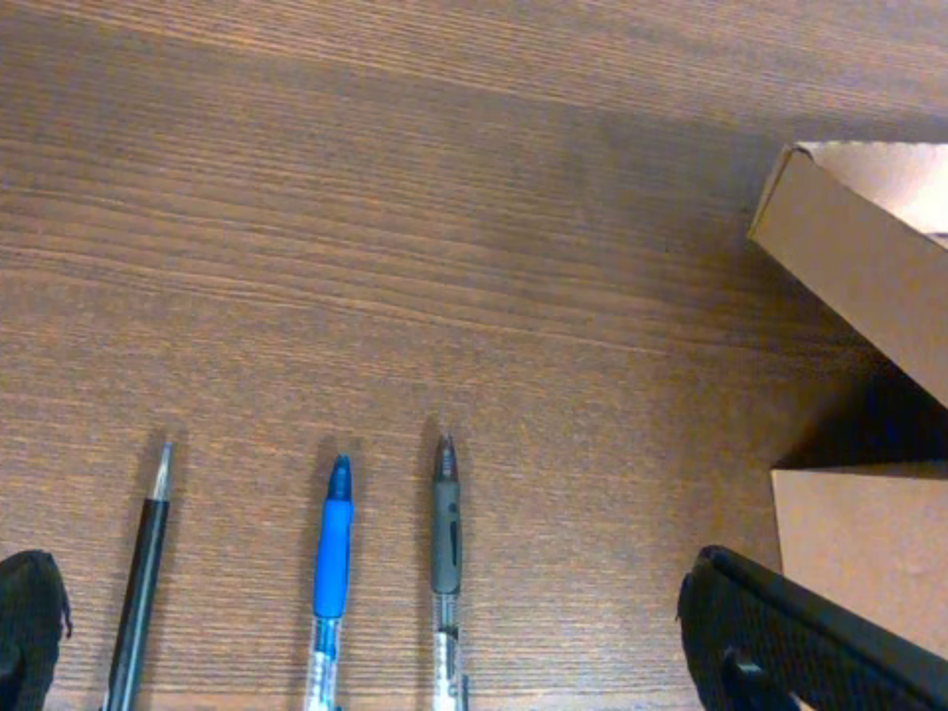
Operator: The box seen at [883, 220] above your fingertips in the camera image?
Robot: yes
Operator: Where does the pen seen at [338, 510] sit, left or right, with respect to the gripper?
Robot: left
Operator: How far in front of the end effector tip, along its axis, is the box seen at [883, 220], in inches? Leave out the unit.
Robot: 5.5
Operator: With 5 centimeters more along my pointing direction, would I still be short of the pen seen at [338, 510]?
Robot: yes
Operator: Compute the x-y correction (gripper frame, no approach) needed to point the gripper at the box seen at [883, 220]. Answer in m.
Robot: 0.166 right and 0.020 up
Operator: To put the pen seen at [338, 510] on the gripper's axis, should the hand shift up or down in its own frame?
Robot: down
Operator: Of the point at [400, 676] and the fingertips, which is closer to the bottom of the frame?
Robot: the point at [400, 676]
